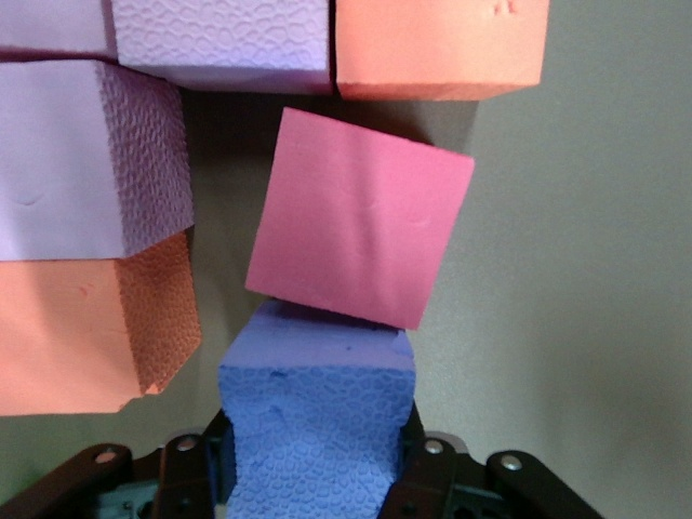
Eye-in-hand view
Query: Camera distance of the red block near (x=361, y=233)?
A. 0.063m B. 0.567m C. 0.132m D. 0.273m
Result: C.
Query: What's the 3D distance the red block near (x=361, y=233) to the purple block near (x=143, y=162)?
A. 0.148m B. 0.081m
Result: B.
Query: Looking at this photo, what's the depth of the purple block near (x=143, y=162)?
A. 0.145m B. 0.041m C. 0.271m D. 0.077m
Result: A.
Query: Can you tell how far the point at (x=189, y=350) is from the camera?
A. 0.195m B. 0.138m
Result: A.
Query: What's the depth of the point at (x=547, y=417) in this frame?
A. 0.347m B. 0.218m
Result: B.
Query: How far back from the lens is the point at (x=251, y=361)?
A. 0.123m B. 0.212m
Result: A.
Query: i need the depth for the point at (x=495, y=381)
A. 0.212m B. 0.109m
Result: A.
